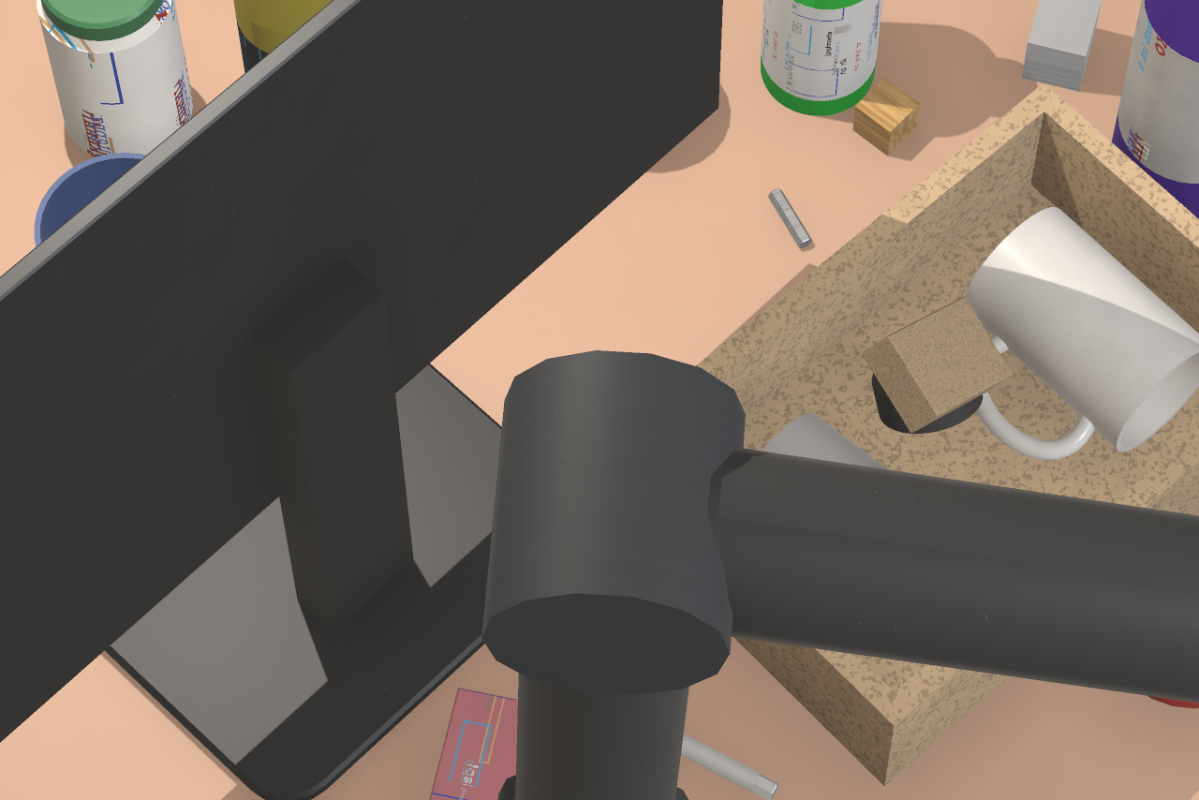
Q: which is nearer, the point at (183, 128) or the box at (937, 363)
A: When the point at (183, 128) and the box at (937, 363) are compared by distance to the camera, the closer is the point at (183, 128).
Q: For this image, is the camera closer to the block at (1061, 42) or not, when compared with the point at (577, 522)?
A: Nope
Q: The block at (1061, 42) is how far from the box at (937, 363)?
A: Measured in 3D, the distance from the box at (937, 363) to the block at (1061, 42) is 0.8 ft.
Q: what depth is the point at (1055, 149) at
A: Measured from the camera, the point at (1055, 149) is 6.5 ft away.
